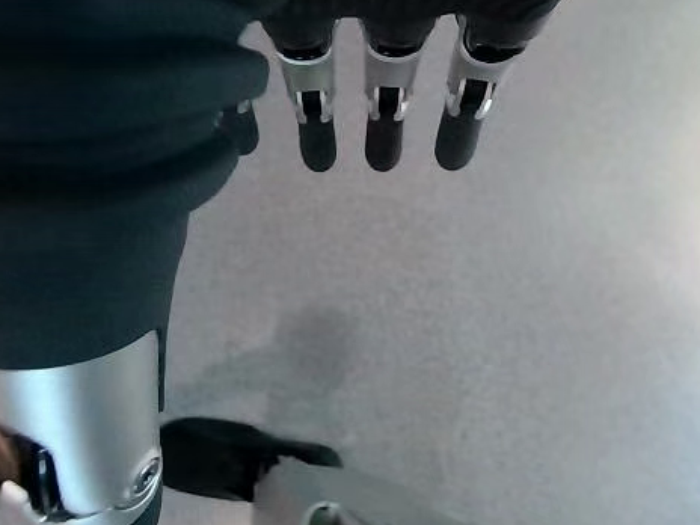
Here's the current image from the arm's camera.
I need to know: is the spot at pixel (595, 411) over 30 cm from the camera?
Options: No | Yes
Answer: Yes
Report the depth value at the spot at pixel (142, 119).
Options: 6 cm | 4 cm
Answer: 6 cm
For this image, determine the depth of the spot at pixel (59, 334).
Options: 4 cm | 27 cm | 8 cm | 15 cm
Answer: 8 cm
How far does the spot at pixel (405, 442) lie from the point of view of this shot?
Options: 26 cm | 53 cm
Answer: 53 cm
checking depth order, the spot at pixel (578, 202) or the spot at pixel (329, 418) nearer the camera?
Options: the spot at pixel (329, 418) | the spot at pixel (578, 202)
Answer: the spot at pixel (329, 418)
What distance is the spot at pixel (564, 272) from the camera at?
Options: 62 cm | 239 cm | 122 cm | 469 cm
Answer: 62 cm
